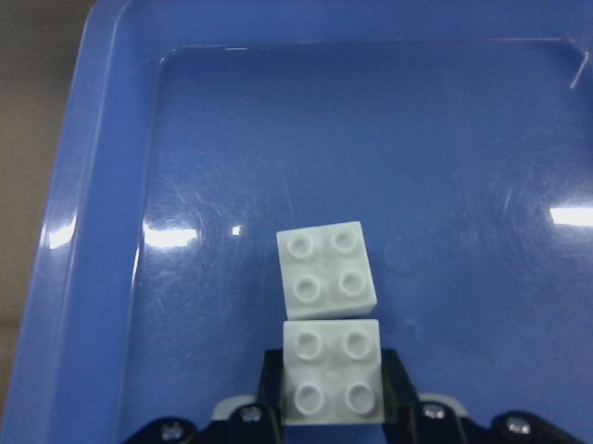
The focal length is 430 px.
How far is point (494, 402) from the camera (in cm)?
15.5
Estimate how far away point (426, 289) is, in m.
0.171
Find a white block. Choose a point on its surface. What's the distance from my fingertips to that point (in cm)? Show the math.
Where the fingertips would meet: pixel (330, 376), depth ≈ 16.0 cm
White block: pixel (332, 356), depth ≈ 13.8 cm
Ahead = object depth - fingertip depth = 13.8 - 16.0 = -2.2 cm
Right of the fingertips ≈ -0.1 cm
Down from the fingertips ≈ -1.4 cm
Distance = √(ahead² + right² + down²) = √((-2.2)² + (-0.1)² + (-1.4)²) = 2.6 cm
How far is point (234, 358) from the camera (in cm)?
16.2
